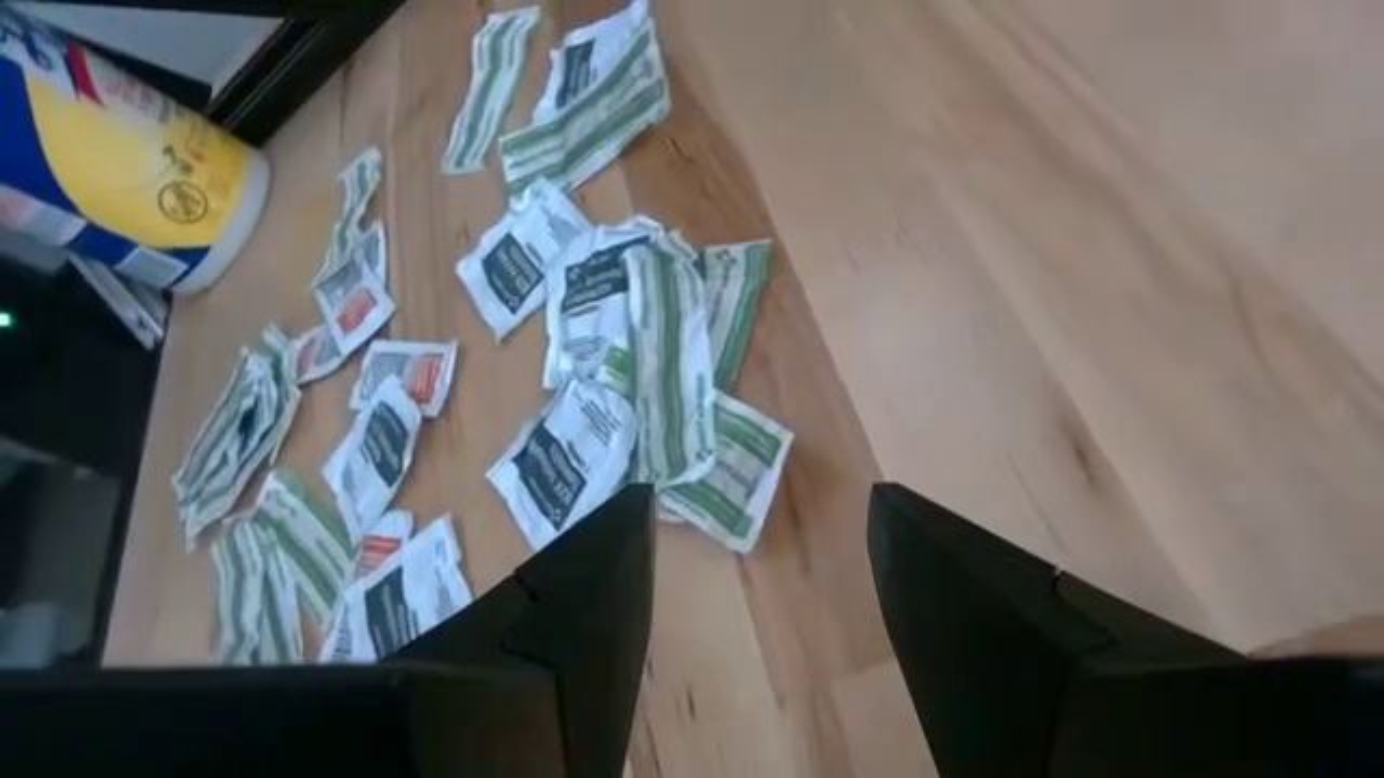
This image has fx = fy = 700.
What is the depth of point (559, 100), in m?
0.295
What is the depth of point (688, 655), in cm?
17.9
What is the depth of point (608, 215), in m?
0.254
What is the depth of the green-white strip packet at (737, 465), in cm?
18.3
